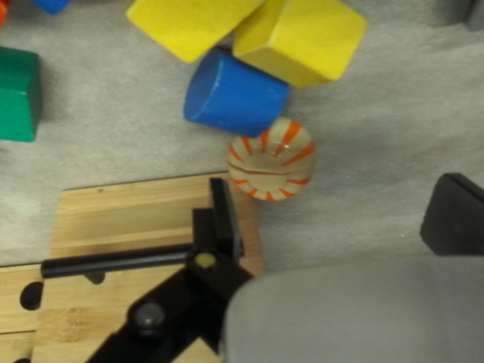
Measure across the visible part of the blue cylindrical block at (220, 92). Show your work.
Physical span ≈ 5.0 cm
Opposite edges: (192, 76), (273, 121)
Span in pixels = √((273 - 192)² + (121 - 76)²) = 93 px
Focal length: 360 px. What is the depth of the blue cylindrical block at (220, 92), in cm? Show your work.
Distance from the camera = focal length · physical span / span in pixels = 360 · 5.0 / 93 = 19.4 cm
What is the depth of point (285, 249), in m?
0.46
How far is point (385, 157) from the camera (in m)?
0.29
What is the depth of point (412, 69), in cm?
20.5
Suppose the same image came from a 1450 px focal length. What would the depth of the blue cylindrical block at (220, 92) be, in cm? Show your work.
Distance from the camera = focal length · physical span / span in pixels = 1450 · 5.0 / 93 = 78.0 cm
